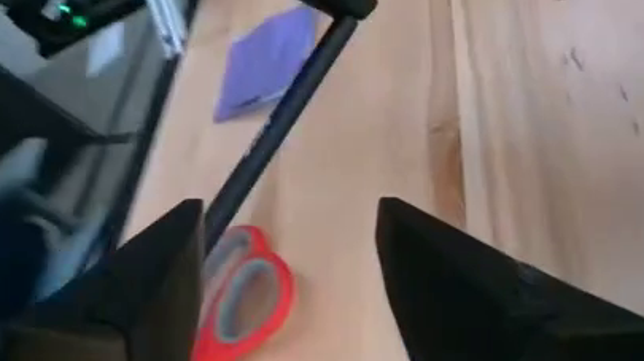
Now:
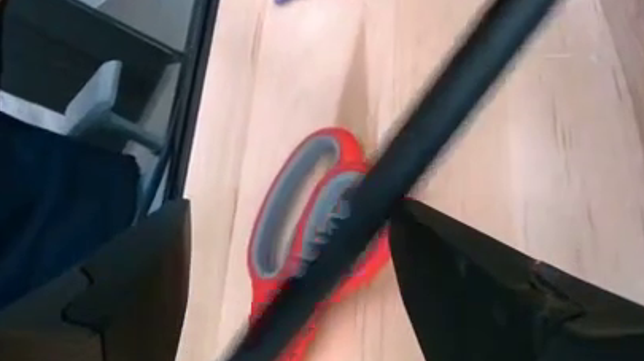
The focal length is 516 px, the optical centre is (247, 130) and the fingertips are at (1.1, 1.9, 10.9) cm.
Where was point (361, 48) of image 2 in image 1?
[275, 168]
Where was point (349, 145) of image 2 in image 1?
[259, 239]
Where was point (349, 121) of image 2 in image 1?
[259, 222]
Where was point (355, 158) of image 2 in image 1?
[265, 250]
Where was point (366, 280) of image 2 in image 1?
[272, 337]
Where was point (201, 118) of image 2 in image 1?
[138, 208]
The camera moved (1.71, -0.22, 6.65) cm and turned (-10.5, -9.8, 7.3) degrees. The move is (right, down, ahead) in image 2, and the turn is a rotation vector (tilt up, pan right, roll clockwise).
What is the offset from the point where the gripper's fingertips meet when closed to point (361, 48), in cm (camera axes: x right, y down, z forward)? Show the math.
Match in image 1: (275, 168)
Lens distortion: small
With the camera's turn undone = (275, 168) rotated by (10.5, 9.8, -7.3) degrees = (364, 63)
Shift in y = 63 - 48 = 15 px
Pixels from centre = 63 - 130 = -67 px
Depth = (focal length × move down - pixels from centre × move ahead) / shift = (516 × (-0.22) - (-67) × 6.65) / 15 = (-113.52 - (-445.55)) / 15 = 332.03 / 15 = 22.1 cm
Right of the camera = (x - centre x) × depth / focal length = (361 - 247) × 22.1 / 516 = 4.9 cm
Down from the camera = (y - centre y) × depth / focal length = (48 - 130) × 22.1 / 516 = -3.5 cm
From the fingertips = (right, down, depth) - fingertips = (4.9, -3.5, 22.1) - (1.1, 1.9, 10.9) = (3.8, -5.4, 11.2) cm
Is that point where the fingertips would close? no
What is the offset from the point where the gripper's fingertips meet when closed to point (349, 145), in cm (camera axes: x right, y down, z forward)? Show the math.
Match in image 1: (259, 239)
Lens distortion: small
With the camera's turn undone = (259, 239) rotated by (10.5, 9.8, -7.3) degrees = (355, 136)
Shift in y = 136 - 145 = -9 px, too small to triangulate
Estimated depth ≈ 20.1 cm
Right of the camera = (x - centre x) × depth / focal length = (349 - 247) × 20.1 / 516 = 4.0 cm
Down from the camera = (y - centre y) × depth / focal length = (145 - 130) × 20.1 / 516 = 0.6 cm
From the fingertips = (right, down, depth) - fingertips = (4.0, 0.6, 20.1) - (1.1, 1.9, 10.9) = (2.9, -1.3, 9.2) cm
Is that point where the fingertips would close? no
